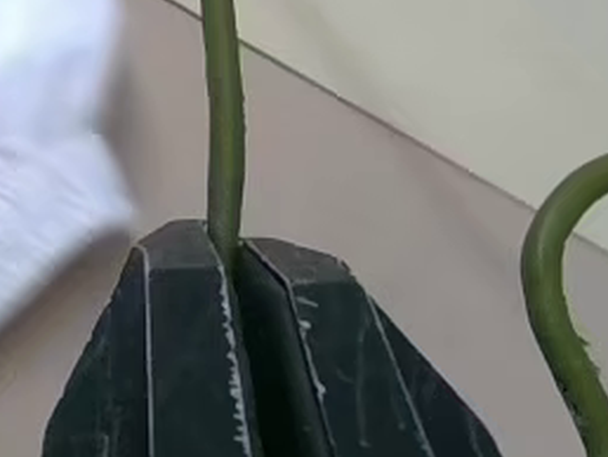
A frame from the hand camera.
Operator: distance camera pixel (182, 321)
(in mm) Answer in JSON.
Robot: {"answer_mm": 72}
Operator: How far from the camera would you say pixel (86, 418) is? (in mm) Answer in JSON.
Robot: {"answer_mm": 65}
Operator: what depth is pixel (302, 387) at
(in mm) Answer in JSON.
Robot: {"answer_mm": 68}
